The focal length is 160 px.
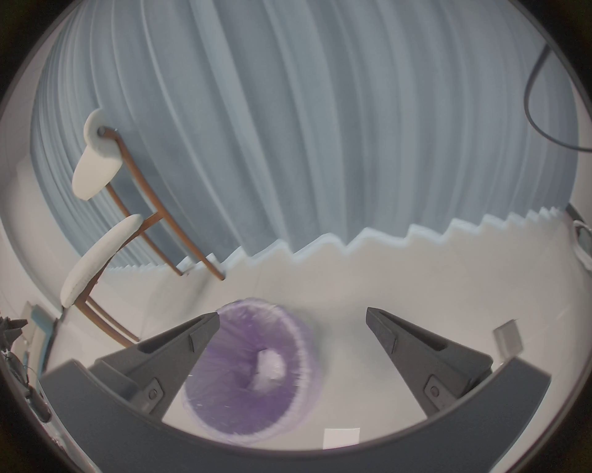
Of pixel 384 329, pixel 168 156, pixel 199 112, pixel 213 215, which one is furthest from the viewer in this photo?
pixel 213 215

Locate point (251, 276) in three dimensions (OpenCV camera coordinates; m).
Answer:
(-0.184, 0.163, 0.642)

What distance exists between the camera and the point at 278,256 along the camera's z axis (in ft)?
2.257

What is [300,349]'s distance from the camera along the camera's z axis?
18.8 centimetres

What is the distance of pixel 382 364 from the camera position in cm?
29.3

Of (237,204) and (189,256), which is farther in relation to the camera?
(189,256)

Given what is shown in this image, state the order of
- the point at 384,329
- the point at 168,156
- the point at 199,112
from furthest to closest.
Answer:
the point at 168,156, the point at 199,112, the point at 384,329

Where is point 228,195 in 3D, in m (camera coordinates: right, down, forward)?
(-0.232, -0.146, 0.521)

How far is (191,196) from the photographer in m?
0.544

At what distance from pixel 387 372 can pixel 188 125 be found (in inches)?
33.37

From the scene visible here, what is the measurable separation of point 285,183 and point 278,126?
170mm

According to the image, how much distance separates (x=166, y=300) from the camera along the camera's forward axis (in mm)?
642

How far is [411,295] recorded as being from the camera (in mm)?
401

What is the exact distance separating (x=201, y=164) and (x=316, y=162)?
0.365m

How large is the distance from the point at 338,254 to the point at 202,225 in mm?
572

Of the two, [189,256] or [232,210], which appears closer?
[232,210]

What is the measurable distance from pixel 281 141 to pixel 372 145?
270 millimetres

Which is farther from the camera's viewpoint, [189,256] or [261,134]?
[189,256]

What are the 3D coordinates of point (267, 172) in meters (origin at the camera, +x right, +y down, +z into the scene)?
(-0.080, -0.182, 0.428)

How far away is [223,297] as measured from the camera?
57.8 cm

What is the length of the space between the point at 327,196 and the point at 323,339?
0.445 meters

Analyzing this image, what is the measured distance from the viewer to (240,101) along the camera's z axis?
11.95 inches

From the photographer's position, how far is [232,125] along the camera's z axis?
16.78 inches
